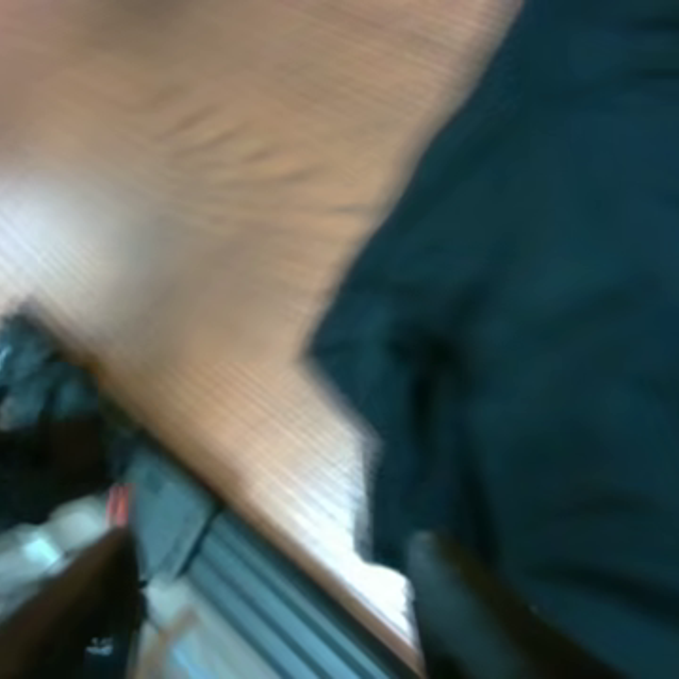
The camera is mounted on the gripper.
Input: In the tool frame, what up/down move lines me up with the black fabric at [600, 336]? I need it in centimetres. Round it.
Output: down 4 centimetres
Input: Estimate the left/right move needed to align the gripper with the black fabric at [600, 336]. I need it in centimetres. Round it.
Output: right 14 centimetres
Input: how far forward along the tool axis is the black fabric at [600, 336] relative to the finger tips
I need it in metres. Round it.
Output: 0.18 metres
